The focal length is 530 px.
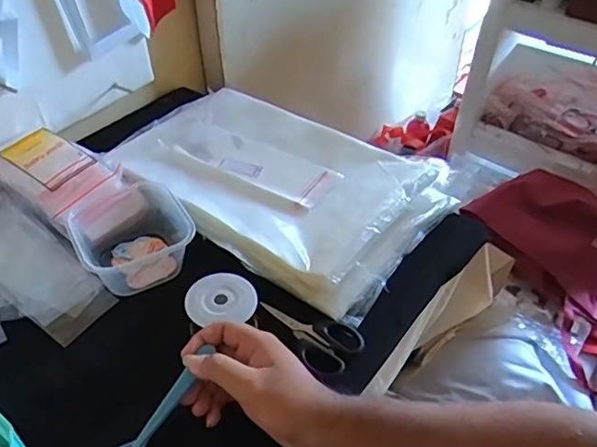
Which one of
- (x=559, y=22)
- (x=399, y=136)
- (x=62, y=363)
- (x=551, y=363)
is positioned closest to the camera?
(x=62, y=363)

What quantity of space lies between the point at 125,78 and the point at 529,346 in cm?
89.6

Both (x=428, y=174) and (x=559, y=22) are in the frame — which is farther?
(x=559, y=22)

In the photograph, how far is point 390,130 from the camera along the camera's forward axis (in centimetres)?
152.3

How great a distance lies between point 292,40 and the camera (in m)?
1.526

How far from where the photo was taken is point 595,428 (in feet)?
1.262

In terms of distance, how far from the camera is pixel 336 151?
698mm

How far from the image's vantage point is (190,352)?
0.441 m

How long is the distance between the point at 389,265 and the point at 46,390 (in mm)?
371

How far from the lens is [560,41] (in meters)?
1.300

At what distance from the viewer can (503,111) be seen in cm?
142.9

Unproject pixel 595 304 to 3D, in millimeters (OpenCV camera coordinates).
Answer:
(653, 180, 1218)

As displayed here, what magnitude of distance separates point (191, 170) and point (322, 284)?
234 millimetres

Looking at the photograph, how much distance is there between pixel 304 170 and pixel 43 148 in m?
0.315

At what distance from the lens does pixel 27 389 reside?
492 millimetres

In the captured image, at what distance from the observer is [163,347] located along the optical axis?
1.799ft

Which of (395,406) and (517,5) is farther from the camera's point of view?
(517,5)

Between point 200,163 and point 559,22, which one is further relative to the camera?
point 559,22

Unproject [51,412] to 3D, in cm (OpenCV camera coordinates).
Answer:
(-23.9, 18.3, 49.7)

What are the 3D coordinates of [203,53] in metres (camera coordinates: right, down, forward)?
(-0.158, -0.280, 0.884)

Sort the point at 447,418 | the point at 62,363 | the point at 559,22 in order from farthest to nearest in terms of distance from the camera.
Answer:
the point at 559,22 > the point at 62,363 > the point at 447,418

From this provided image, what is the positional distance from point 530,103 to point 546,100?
3.7 cm

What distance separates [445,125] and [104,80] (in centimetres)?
105.7
